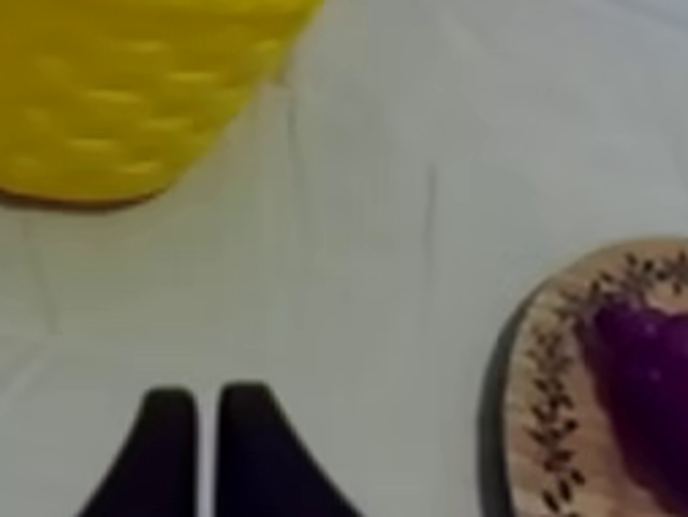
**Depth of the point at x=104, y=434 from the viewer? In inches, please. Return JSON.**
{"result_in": 13.4}

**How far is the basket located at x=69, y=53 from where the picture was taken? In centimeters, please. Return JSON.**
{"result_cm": 33.5}

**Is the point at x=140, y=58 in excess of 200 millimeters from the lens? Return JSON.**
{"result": true}

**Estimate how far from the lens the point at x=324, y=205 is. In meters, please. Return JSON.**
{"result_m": 0.472}

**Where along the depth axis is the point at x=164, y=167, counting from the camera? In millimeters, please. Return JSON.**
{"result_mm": 404}

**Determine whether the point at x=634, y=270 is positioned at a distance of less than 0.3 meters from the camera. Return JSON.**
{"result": false}

